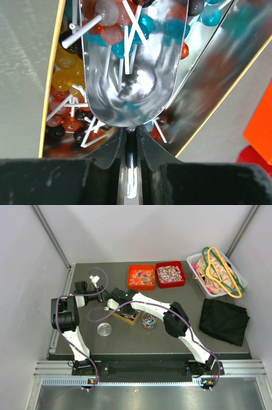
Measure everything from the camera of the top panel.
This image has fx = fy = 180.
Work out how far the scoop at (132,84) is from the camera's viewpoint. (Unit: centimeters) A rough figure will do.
12 centimeters or so.

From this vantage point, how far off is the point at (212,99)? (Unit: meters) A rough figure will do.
The depth is 0.14 meters.

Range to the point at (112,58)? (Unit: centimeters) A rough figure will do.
Looks like 11 centimeters.

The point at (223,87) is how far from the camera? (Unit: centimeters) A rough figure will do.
Somewhere near 13 centimeters.

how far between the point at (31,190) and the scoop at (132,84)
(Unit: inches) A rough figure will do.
Roughly 4 inches.

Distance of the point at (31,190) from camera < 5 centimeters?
yep

